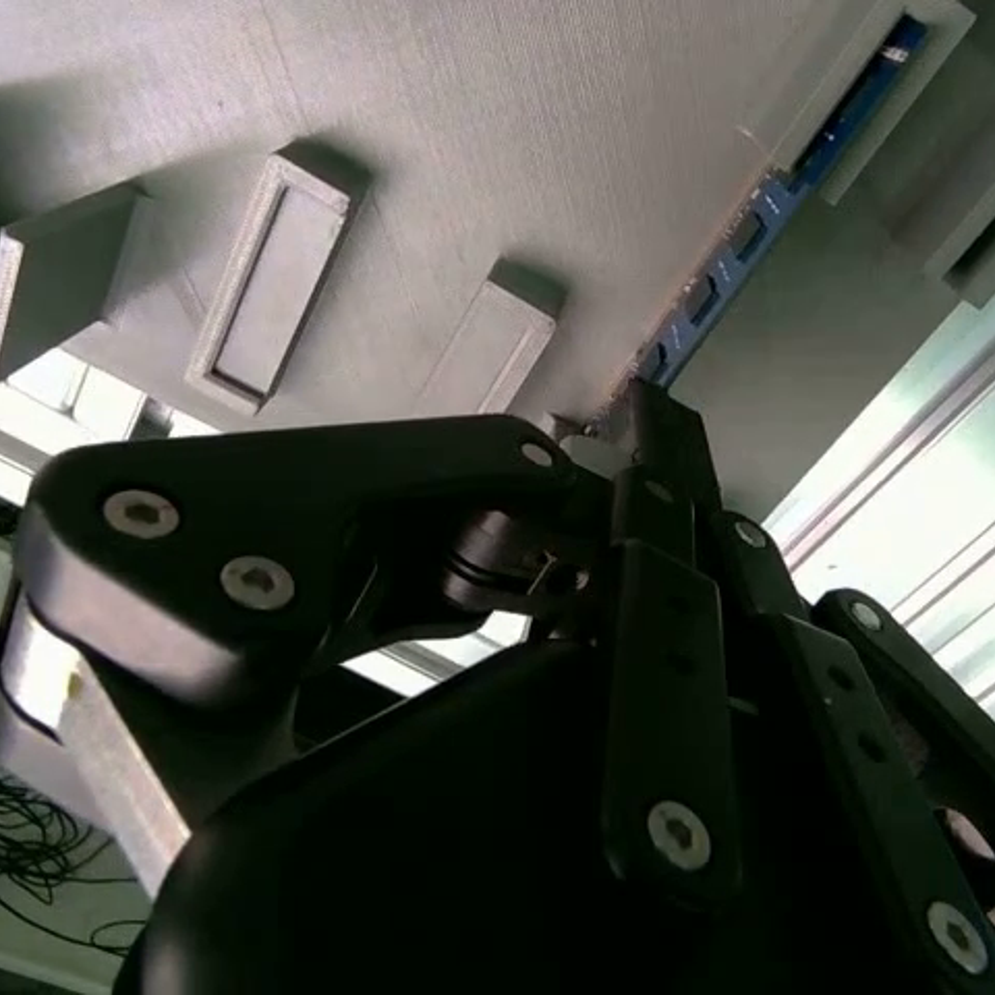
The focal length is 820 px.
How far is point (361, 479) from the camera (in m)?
0.09
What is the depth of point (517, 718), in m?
0.08
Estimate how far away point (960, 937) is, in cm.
6.5
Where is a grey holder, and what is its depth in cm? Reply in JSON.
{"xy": [309, 191], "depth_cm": 15.9}
